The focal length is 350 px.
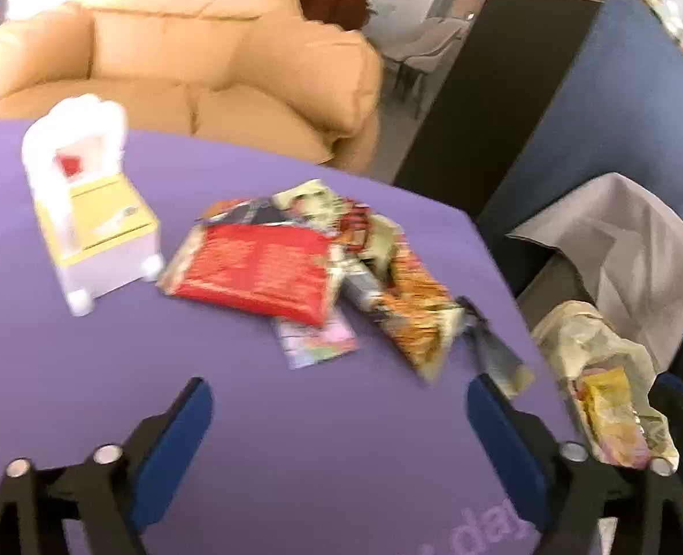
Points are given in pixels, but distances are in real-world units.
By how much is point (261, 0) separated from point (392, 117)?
201.4 centimetres

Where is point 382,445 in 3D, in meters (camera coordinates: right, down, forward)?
(0.019, 0.078, 0.151)

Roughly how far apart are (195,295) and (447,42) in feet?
9.076

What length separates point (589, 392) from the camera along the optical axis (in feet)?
0.835

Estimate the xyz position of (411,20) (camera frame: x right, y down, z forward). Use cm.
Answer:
(80.0, -292.5, 317.6)

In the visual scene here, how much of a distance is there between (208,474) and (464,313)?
0.571 ft

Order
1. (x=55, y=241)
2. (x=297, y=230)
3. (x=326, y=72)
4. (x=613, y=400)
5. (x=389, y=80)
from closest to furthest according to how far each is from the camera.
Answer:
(x=55, y=241) < (x=297, y=230) < (x=613, y=400) < (x=326, y=72) < (x=389, y=80)

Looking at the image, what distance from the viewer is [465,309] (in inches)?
8.59

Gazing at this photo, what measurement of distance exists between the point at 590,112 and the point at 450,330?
1.482ft

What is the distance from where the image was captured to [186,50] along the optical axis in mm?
580

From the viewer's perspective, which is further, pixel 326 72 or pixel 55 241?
pixel 326 72

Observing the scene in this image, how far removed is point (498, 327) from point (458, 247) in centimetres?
8.9

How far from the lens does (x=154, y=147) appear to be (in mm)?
240

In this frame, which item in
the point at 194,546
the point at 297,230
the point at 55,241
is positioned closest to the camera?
the point at 194,546

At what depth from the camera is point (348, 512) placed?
123 mm

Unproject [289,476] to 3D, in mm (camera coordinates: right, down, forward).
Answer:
(-21, 80, 126)

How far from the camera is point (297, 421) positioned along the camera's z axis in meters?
0.145

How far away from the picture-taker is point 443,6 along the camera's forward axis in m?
2.705

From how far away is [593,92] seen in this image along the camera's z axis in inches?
13.84

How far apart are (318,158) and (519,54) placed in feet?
1.357

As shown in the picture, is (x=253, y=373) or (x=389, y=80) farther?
(x=389, y=80)

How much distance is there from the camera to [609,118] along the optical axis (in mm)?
375
